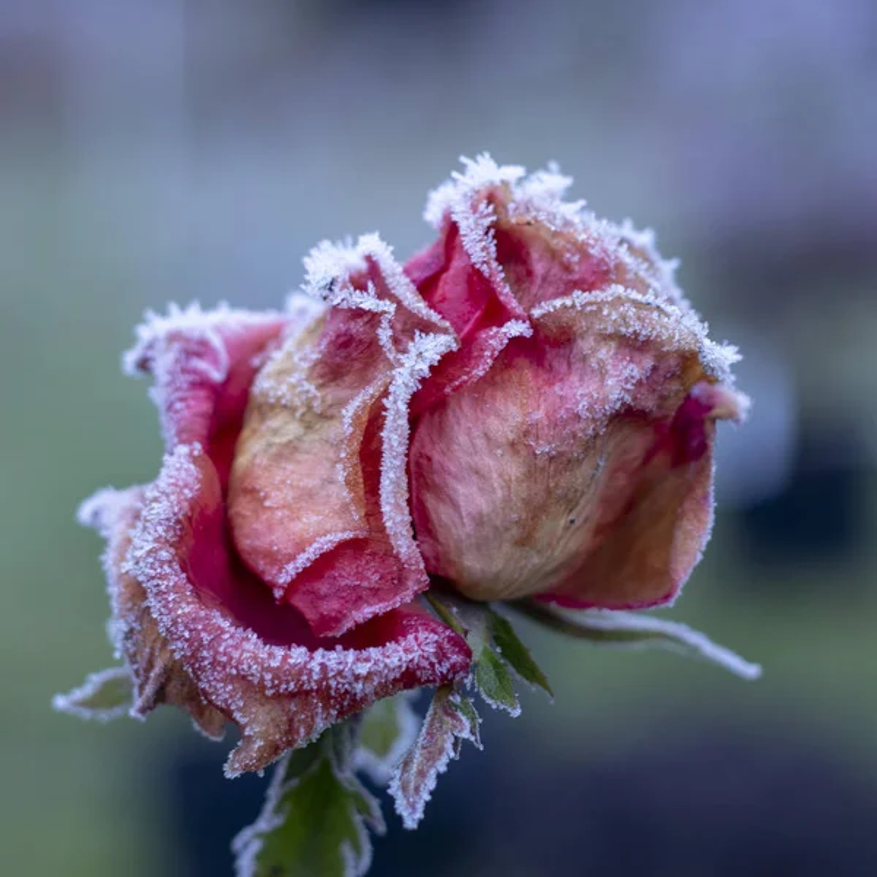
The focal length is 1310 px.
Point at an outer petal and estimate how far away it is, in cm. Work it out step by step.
Pixel: (338, 446)
Edge pixels: (314, 630), (370, 236)
Size in pixels = sqrt((370 - 314)^2 + (630 - 236)^2) = 398 px
Actual size: about 3.0 cm
Distance = focal length * actual size / size in pixels = 1310 * 3.0 / 398 = 9.9 cm
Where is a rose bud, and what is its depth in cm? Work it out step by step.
Pixel: (411, 462)
Edge pixels: (119, 638), (680, 298)
Size in pixels = sqrt((680 - 119)^2 + (638 - 298)^2) = 656 px
Actual size: about 4.9 cm
Distance = focal length * actual size / size in pixels = 1310 * 4.9 / 656 = 9.8 cm
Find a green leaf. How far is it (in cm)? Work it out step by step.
Pixel: (636, 635)
Edge pixels: (513, 605), (759, 667)
Size in pixels = sqrt((759 - 513)^2 + (667 - 605)^2) = 254 px
Actual size: about 2.3 cm
Distance = focal length * actual size / size in pixels = 1310 * 2.3 / 254 = 11.9 cm
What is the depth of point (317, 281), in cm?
9.7
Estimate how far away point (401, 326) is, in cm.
9.9
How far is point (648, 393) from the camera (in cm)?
9.9
